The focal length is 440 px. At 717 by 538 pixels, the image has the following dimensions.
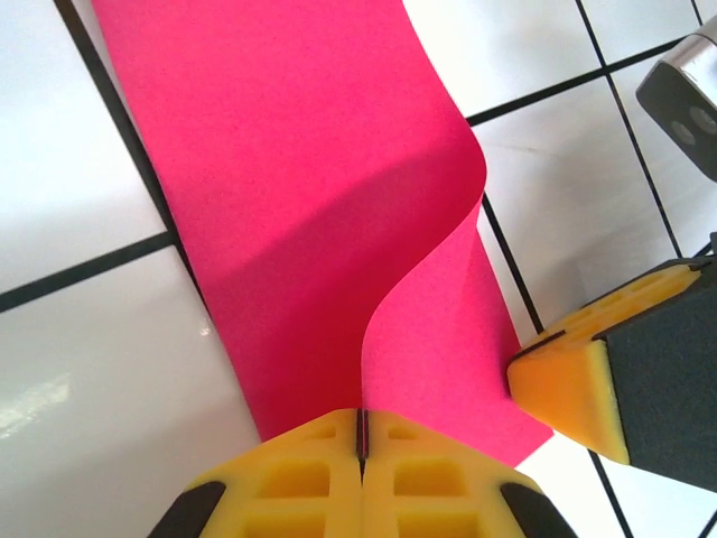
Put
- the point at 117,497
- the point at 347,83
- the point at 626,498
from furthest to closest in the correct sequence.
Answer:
the point at 626,498, the point at 347,83, the point at 117,497

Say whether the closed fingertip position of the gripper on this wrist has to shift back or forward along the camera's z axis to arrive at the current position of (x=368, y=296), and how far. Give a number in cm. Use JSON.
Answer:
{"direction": "forward", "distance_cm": 4.0}

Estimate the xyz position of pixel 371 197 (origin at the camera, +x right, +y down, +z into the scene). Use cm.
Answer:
(0.5, -2.3, 13.8)

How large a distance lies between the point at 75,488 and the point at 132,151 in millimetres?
79

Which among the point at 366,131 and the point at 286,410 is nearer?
the point at 286,410

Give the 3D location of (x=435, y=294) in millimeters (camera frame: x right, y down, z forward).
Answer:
(25, 7, 143)

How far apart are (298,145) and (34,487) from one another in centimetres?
10.4

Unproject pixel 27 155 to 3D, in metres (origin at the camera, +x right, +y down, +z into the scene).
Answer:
(-0.075, -0.026, 0.100)

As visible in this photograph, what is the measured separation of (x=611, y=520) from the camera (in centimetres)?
16.8

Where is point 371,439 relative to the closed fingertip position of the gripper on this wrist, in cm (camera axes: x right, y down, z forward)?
(0.1, -0.5, -1.7)

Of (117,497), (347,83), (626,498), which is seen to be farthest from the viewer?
(626,498)

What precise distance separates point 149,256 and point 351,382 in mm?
64

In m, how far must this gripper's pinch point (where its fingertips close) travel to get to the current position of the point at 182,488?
0.05

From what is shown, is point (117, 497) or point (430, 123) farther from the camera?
point (430, 123)

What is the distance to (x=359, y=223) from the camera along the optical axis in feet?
0.44

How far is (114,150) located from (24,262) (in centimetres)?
3.3

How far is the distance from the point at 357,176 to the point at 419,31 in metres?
0.06

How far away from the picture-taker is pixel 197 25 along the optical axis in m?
0.12

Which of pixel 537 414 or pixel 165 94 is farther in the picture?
pixel 537 414

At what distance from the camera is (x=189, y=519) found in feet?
0.18

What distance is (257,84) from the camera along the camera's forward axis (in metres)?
0.13

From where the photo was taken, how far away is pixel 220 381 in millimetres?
112

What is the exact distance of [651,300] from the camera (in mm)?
126

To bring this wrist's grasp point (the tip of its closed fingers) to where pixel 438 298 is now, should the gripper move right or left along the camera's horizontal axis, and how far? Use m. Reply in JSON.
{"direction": "right", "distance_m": 0.025}

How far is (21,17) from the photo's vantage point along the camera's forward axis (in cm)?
10.3

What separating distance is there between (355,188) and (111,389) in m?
0.08

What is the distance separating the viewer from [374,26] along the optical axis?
0.481ft
